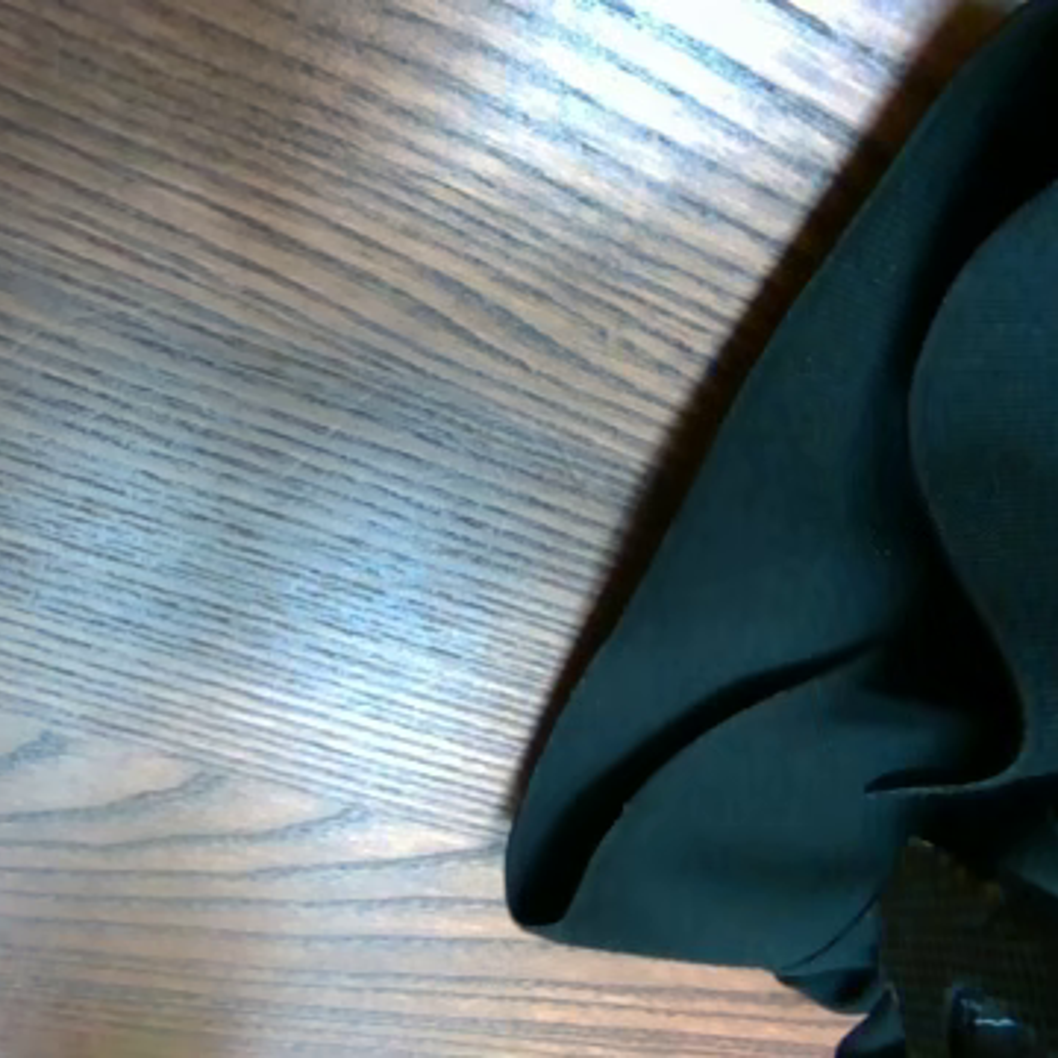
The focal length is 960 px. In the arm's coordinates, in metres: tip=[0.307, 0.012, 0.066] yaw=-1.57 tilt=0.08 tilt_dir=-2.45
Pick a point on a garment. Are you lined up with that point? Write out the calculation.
Garment: at (994, 633)
Going straight down, the gripper lands at: (412, 510)
Error right in the picture ≈ 0.103 m
Error up in the picture ≈ -0.020 m
Picture right, in the arm's axes = (cos(yaw), sin(yaw)) = (cos(-1.57), sin(-1.57)) = (0.001, -1.000)
Picture up, in the arm's axes = (-sin(yaw), cos(yaw)) = (1.000, 0.001)
Move = error right * picture right + error up * picture up = 0.103 * (0.001, -1.000) + (-0.020) * (1.000, 0.001) = (-0.020, -0.103) m
Goal = tip + move = (0.307, 0.012) + (-0.020, -0.103) = (0.287, -0.091) m
Distance to move = sqrt((-0.020)^2 + (-0.103)^2) = 0.105 m
Lined up (within 0.02 m)? 0.105 >= 0.02, so no
